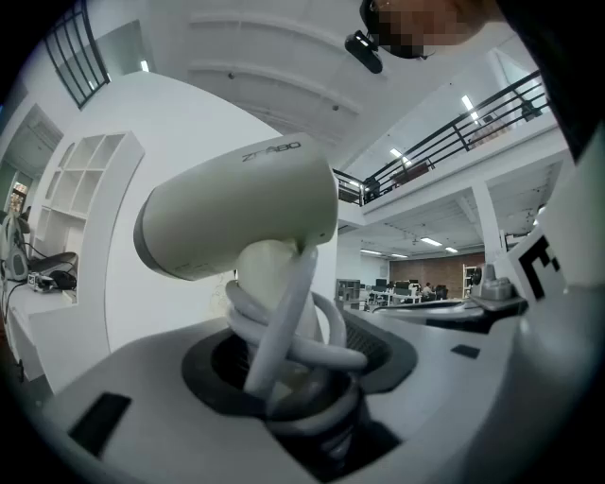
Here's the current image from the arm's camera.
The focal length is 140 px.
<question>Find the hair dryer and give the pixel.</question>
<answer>column 236, row 213</answer>
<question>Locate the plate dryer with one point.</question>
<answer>No plate dryer in view</answer>
